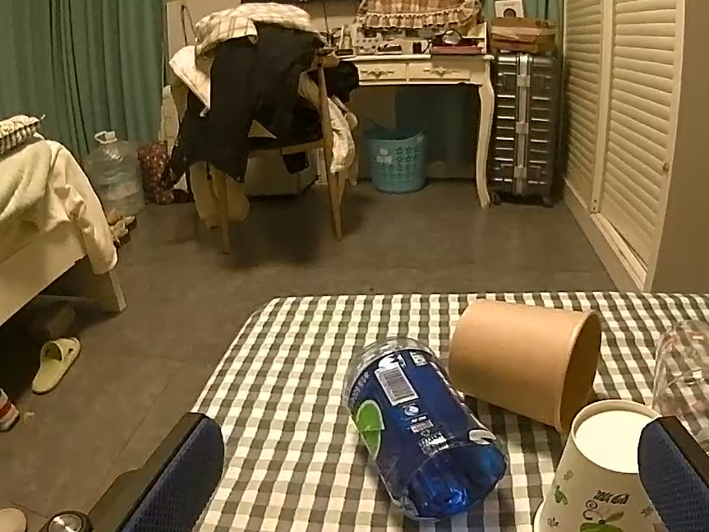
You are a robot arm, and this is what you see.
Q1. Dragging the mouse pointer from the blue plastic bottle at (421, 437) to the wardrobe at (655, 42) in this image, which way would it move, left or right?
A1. right

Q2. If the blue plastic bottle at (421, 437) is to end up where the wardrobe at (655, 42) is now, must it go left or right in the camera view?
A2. right

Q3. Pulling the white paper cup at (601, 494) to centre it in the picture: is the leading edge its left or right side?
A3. left

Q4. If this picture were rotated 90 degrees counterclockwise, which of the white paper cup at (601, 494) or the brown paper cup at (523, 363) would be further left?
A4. the brown paper cup

